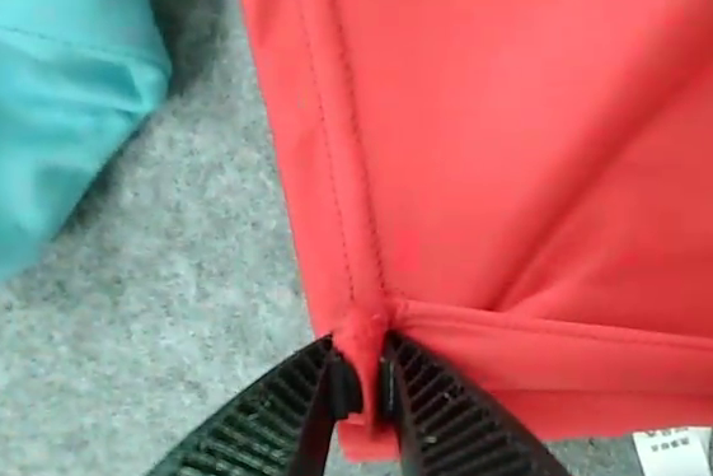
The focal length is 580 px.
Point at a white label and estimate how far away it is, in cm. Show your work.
Pixel: (672, 448)
Edges: (640, 460), (708, 453)
Size in the image = √((708 - 640)² + (460 - 453)²) = 68 px
Actual size ≈ 1.5 cm
Depth = focal length × actual size / size in the image = 580 × 1.5 / 68 = 12.8 cm
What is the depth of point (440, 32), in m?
0.12
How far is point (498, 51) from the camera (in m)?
0.12
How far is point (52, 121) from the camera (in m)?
0.12
